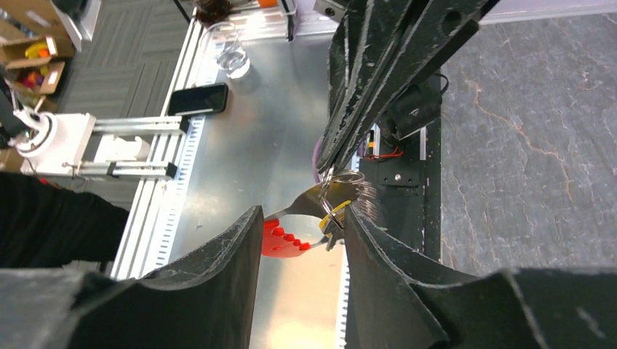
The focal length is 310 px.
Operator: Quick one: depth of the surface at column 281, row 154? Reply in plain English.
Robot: Roughly 0.622 m from the viewpoint.
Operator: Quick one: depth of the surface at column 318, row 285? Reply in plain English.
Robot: Roughly 0.520 m from the viewpoint.
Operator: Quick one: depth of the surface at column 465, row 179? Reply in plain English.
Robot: Roughly 0.519 m from the viewpoint.
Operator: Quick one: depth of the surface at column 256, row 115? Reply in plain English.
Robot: Roughly 0.670 m from the viewpoint.
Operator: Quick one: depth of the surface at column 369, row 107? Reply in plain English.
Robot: Roughly 0.136 m from the viewpoint.
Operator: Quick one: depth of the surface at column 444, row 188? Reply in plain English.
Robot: Roughly 0.523 m from the viewpoint.
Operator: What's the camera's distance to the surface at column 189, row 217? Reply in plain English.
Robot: About 0.626 m from the camera.
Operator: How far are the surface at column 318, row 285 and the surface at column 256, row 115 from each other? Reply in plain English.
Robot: Close to 0.367 m.
